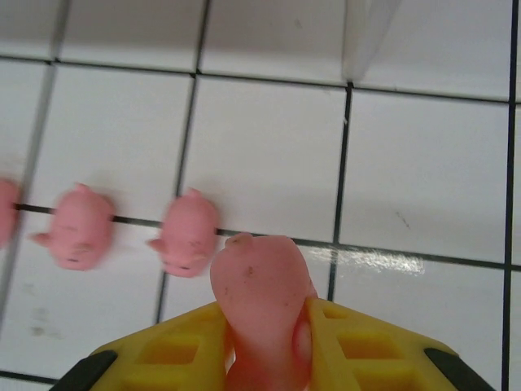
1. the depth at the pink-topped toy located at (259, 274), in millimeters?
82 millimeters.
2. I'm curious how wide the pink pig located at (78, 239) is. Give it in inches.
Around 1.4 inches across.
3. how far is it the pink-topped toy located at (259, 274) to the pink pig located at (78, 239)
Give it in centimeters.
Estimated: 13.7 centimeters.
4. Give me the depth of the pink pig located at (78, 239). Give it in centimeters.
17.6 centimeters.
